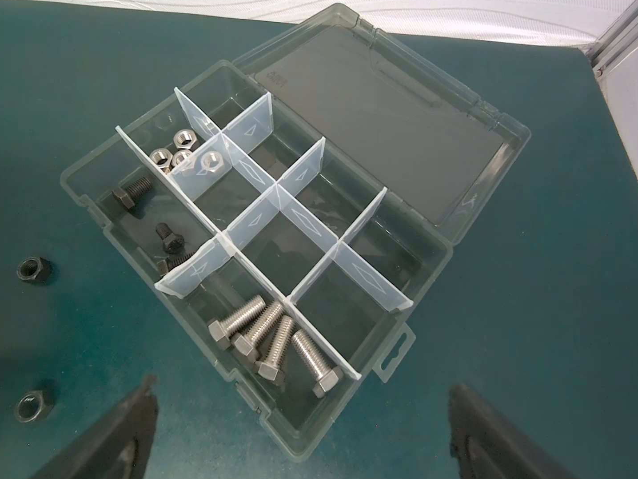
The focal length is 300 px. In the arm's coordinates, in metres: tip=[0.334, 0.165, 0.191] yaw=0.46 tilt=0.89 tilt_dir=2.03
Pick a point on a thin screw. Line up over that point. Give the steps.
Thin screw: at (269, 368)
Where the gripper would land: (294, 386)
Gap right in the image ≈ -0.022 m
Gap up in the image ≈ 0.013 m
Image right, in the arm's axes = (cos(yaw), sin(yaw)) = (cos(0.46), sin(0.46)) = (0.896, 0.444)
Image up, in the arm's axes = (-sin(yaw), cos(yaw)) = (-0.444, 0.896)
Move = gap right * image right + gap up * image up = -0.022 * (0.896, 0.444) + 0.013 * (-0.444, 0.896) = (-0.025, 0.002) m
Goal = tip + move = (0.334, 0.165) + (-0.025, 0.002) = (0.309, 0.167) m
Distance to move = sqrt((-0.025)^2 + 0.002^2) = 0.025 m
Lined up before moving (within 0.02 m)? 0.025 >= 0.02, so no
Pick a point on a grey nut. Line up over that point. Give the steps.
Grey nut: at (32, 408)
Where the gripper would land: (294, 386)
Gap right in the image ≈ -0.215 m
Gap up in the image ≈ -0.015 m
Image right, in the arm's axes = (cos(yaw), sin(yaw)) = (cos(0.46), sin(0.46)) = (0.896, 0.444)
Image up, in the arm's axes = (-sin(yaw), cos(yaw)) = (-0.444, 0.896)
Move = gap right * image right + gap up * image up = -0.215 * (0.896, 0.444) + (-0.015) * (-0.444, 0.896) = (-0.186, -0.109) m
Goal = tip + move = (0.334, 0.165) + (-0.186, -0.109) = (0.148, 0.056) m
Distance to move = sqrt((-0.186)^2 + (-0.109)^2) = 0.216 m
Lined up before moving (within 0.02 m)? 0.216 >= 0.02, so no
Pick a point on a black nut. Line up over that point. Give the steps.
Black nut: at (35, 269)
Where the gripper would land: (294, 386)
Gap right in the image ≈ -0.248 m
Gap up in the image ≈ 0.094 m
Image right, in the arm's axes = (cos(yaw), sin(yaw)) = (cos(0.46), sin(0.46)) = (0.896, 0.444)
Image up, in the arm's axes = (-sin(yaw), cos(yaw)) = (-0.444, 0.896)
Move = gap right * image right + gap up * image up = -0.248 * (0.896, 0.444) + 0.094 * (-0.444, 0.896) = (-0.264, -0.026) m
Goal = tip + move = (0.334, 0.165) + (-0.264, -0.026) = (0.070, 0.139) m
Distance to move = sqrt((-0.264)^2 + (-0.026)^2) = 0.265 m
Lined up before moving (within 0.02 m)? 0.265 >= 0.02, so no
